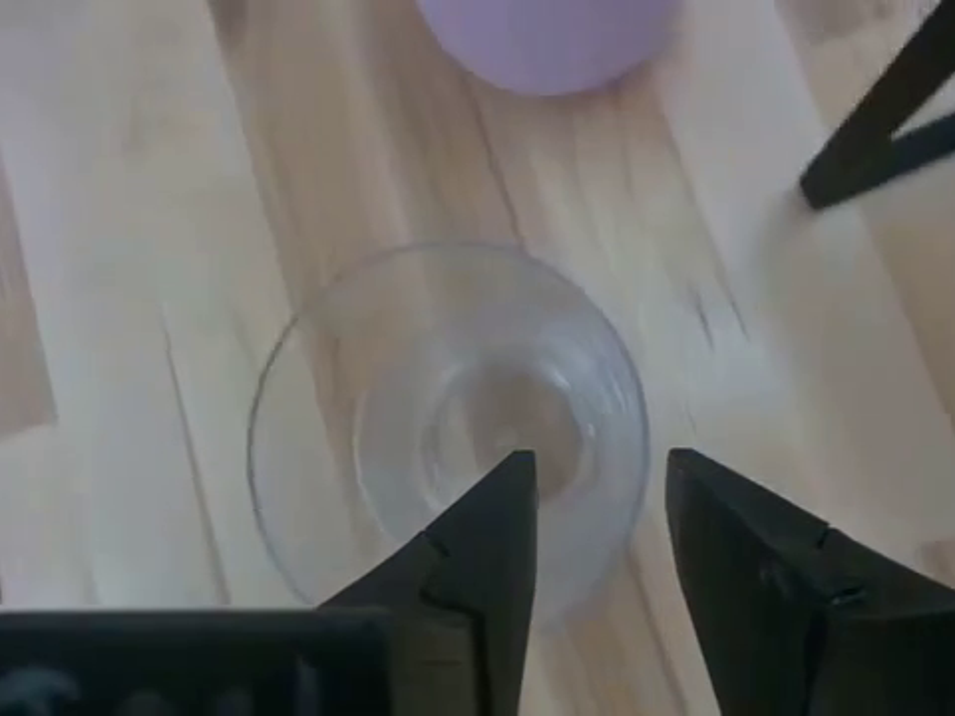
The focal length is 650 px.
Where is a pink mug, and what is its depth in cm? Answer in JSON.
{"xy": [540, 46], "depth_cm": 20.4}
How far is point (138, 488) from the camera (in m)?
0.206
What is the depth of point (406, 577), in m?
0.063
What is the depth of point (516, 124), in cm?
20.4
